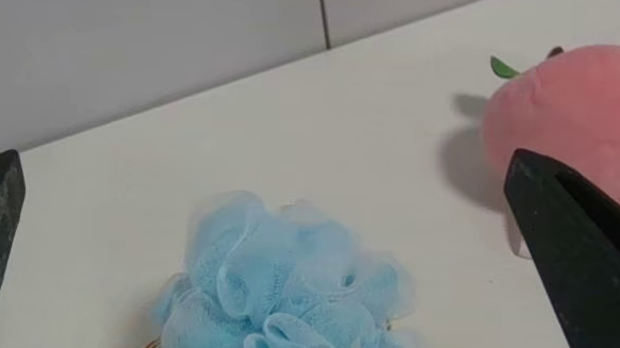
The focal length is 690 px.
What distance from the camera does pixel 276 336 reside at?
1.015ft

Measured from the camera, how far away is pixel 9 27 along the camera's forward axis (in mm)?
535

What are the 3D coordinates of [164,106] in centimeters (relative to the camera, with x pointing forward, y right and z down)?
(63.1, -13.7, -6.3)

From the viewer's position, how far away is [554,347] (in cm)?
43.3

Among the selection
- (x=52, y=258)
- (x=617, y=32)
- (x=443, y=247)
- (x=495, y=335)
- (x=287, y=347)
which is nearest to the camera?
(x=287, y=347)

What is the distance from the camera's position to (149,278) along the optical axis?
50.5cm

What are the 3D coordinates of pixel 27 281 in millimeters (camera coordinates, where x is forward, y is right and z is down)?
(516, -224, 85)

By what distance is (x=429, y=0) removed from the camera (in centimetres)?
66.2

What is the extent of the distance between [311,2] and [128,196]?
236 mm

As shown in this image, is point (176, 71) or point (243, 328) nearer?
point (243, 328)

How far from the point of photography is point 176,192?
1.834 ft

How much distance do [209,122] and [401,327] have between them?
25.9 cm

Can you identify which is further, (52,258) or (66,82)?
(66,82)

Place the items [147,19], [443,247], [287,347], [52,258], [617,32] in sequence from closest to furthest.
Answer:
[287,347]
[443,247]
[52,258]
[147,19]
[617,32]

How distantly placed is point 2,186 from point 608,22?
2.013 ft

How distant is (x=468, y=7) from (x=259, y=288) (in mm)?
439

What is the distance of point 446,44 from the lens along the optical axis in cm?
64.0

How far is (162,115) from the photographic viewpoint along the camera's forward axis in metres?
0.625

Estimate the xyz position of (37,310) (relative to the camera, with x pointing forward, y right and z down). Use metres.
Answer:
(0.497, -0.207, 0.104)

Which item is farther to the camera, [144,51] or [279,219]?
[144,51]

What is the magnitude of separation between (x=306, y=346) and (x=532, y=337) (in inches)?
7.53

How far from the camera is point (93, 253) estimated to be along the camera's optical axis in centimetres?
52.8

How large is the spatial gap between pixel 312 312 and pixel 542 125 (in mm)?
224
